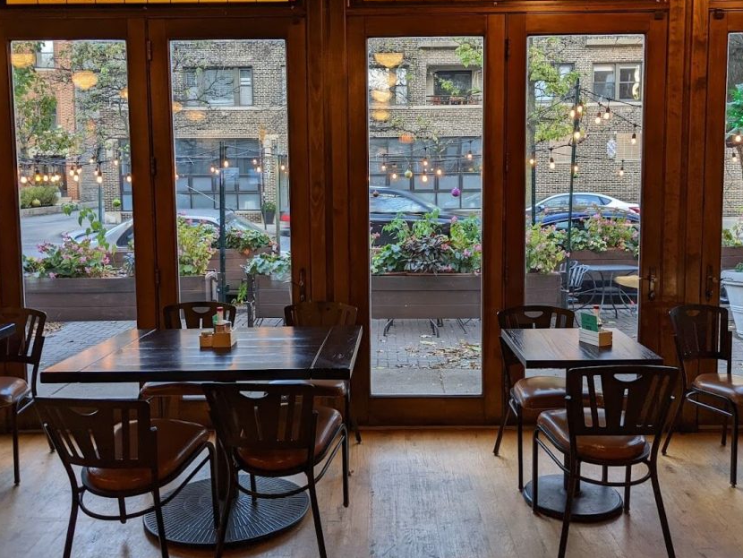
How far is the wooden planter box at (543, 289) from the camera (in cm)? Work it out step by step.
Edges: (524, 289), (561, 289)
Real size ≈ 23.7 cm
Size in pixels = 561 - 524 = 37 px
Focal length ≈ 650 px
Distance from the camera = focal length × real size / size in pixels = 650 × 23.7 / 37 = 416.4 cm
